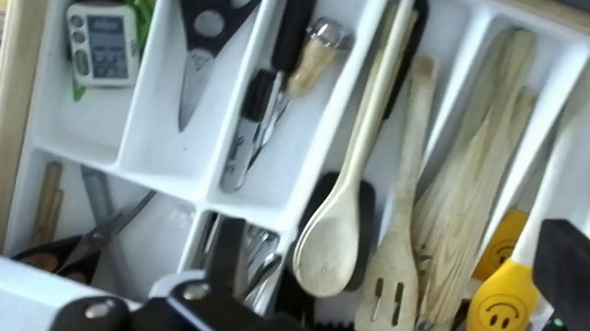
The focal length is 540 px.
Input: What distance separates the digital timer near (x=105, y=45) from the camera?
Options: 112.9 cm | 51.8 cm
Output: 51.8 cm
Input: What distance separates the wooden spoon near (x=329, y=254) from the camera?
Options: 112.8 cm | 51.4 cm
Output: 51.4 cm
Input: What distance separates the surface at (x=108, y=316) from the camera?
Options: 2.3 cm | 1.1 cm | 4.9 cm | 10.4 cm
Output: 10.4 cm
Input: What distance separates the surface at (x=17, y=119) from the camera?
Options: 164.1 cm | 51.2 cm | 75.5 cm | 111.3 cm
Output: 51.2 cm
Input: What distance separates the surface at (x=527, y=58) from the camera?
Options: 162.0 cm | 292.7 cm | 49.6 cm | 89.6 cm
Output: 49.6 cm
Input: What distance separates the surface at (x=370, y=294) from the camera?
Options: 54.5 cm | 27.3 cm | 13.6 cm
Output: 54.5 cm
